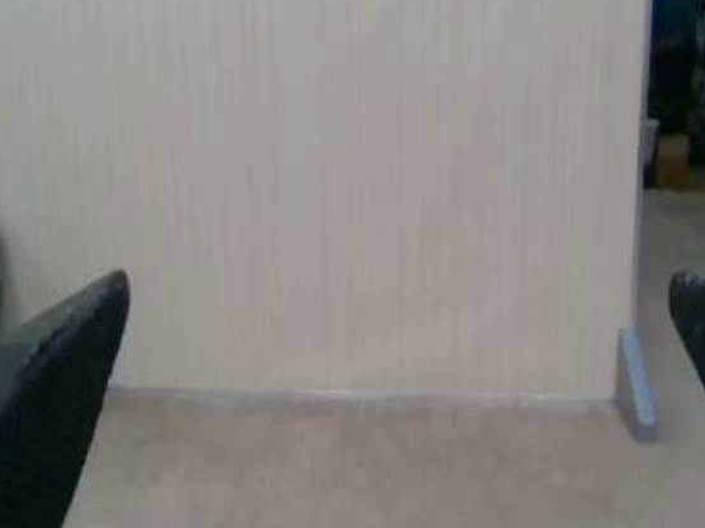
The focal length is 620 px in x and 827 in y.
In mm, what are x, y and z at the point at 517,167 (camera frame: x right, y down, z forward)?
(284, -125, 1079)

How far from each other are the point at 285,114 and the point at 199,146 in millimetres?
167

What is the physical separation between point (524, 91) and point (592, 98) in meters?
0.113

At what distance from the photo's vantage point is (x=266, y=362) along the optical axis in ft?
3.907

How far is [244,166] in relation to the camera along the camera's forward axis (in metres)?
1.129

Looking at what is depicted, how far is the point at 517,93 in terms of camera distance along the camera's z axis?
1.057m

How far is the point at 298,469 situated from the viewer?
0.945m

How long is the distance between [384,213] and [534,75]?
311 millimetres

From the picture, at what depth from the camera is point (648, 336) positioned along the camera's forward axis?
1.460 meters

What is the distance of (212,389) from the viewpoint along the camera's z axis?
1212 millimetres

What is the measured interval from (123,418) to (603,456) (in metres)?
0.818

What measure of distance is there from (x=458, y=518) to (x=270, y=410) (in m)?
0.432

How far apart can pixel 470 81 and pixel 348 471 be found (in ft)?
1.737

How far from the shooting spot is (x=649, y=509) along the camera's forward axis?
0.821m

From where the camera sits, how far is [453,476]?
2.995 ft

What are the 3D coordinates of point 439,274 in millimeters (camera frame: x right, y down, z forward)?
(157, 14, 1126)

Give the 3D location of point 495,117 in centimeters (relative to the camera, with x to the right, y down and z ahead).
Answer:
(24.4, -18.9, 106.7)

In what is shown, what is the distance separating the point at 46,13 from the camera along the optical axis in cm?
111.8
